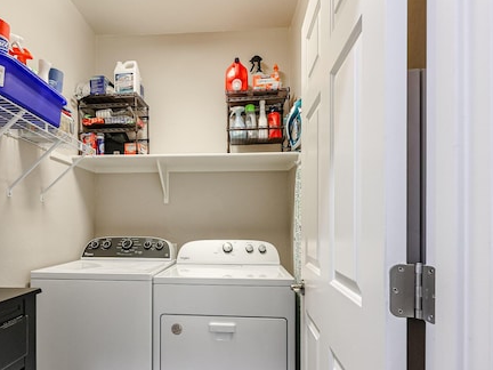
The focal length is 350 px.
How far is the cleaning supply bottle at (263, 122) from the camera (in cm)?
237.3
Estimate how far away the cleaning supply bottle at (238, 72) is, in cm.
238.7
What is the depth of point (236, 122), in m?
2.41
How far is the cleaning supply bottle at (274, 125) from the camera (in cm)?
236.5
